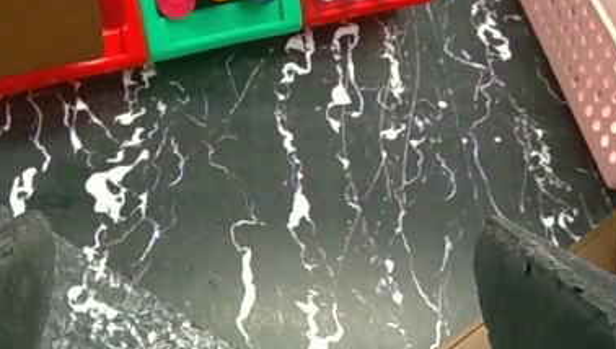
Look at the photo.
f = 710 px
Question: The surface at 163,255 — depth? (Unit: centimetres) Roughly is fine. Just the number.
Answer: 43

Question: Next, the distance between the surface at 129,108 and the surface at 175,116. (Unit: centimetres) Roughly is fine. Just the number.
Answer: 3

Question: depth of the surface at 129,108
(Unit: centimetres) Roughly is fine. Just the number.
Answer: 49

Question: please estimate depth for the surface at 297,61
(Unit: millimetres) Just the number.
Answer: 548

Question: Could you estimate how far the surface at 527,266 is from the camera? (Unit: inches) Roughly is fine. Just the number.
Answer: 5

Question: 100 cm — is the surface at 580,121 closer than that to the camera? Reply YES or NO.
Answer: YES

